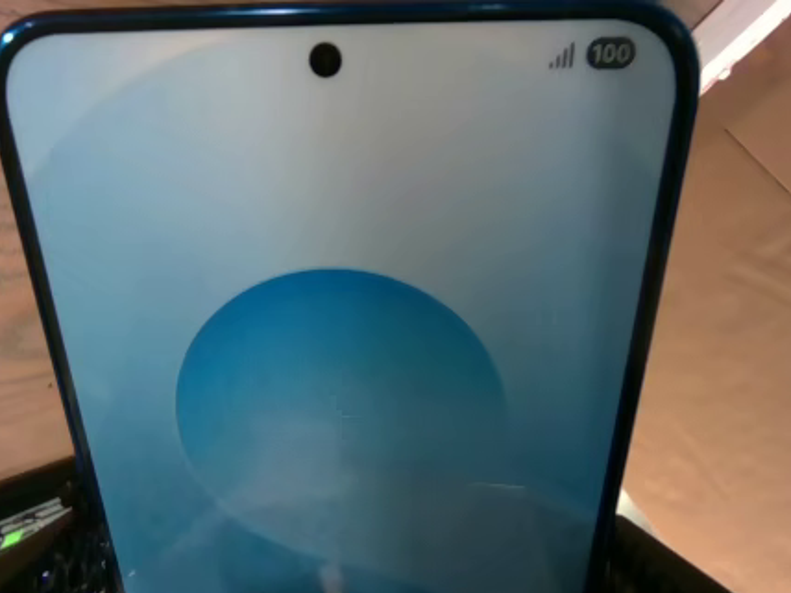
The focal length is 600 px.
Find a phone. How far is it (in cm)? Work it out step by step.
Pixel: (346, 193)
Endpoints: (47, 334), (649, 334)
Apparent span = 649 - 47 = 602 px
Actual span ≈ 7.4 cm
Distance = focal length × actual span / apparent span = 600 × 7.4 / 602 = 7.4 cm
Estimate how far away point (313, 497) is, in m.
0.08
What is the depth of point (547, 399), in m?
0.07
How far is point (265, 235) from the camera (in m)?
0.07
